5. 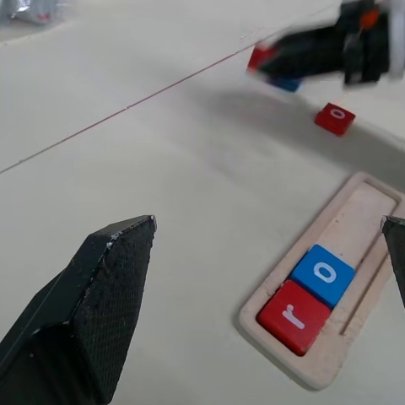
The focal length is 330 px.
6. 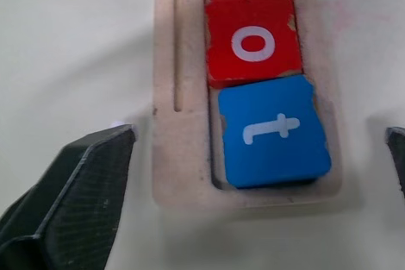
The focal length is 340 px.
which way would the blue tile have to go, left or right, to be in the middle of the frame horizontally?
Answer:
Left.
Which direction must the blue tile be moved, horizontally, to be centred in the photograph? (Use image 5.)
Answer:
Left.
